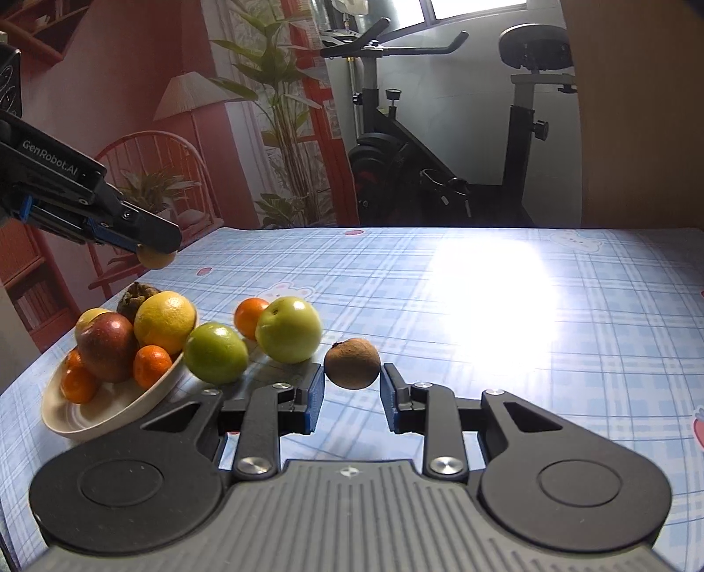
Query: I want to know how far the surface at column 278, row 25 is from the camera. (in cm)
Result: 81 centimetres.
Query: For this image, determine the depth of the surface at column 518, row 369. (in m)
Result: 0.19 metres.
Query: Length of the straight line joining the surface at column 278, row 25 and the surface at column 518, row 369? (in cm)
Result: 115 centimetres.
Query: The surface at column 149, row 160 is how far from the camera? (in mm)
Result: 748 millimetres.
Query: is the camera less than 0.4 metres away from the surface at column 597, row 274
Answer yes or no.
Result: Yes.
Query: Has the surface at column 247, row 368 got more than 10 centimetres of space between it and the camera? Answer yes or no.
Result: Yes.
